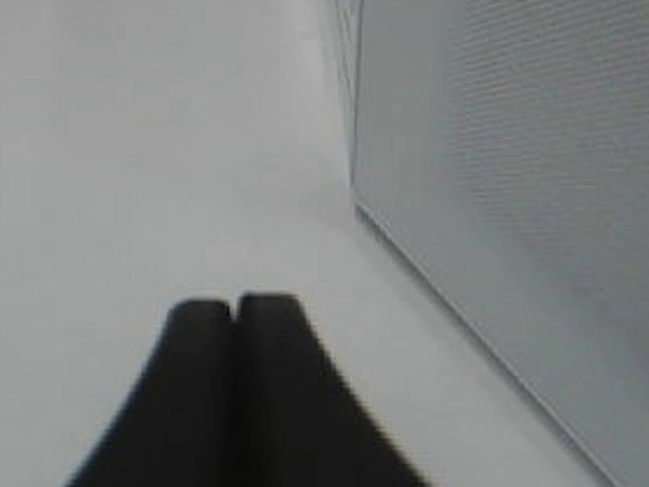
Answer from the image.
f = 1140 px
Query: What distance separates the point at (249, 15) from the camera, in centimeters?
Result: roughly 58.3cm
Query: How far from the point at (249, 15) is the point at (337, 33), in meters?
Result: roughly 0.048m
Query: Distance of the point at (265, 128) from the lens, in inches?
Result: roughly 20.8in
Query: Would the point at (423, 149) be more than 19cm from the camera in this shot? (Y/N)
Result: Y
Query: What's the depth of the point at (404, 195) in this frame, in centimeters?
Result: roughly 44.8cm
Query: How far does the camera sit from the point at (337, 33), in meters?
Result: roughly 0.574m
